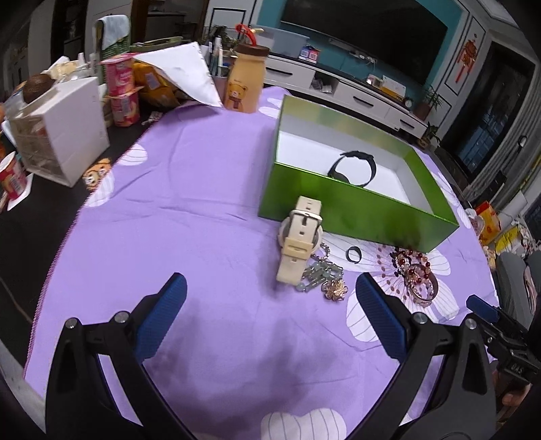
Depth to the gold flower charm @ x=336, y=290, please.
18.0 centimetres
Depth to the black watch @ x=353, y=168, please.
34.1 centimetres
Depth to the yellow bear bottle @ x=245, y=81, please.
32.7 centimetres
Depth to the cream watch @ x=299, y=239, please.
15.5 centimetres
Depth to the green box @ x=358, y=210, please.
20.1 centimetres
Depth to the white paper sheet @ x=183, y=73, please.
30.6 centimetres
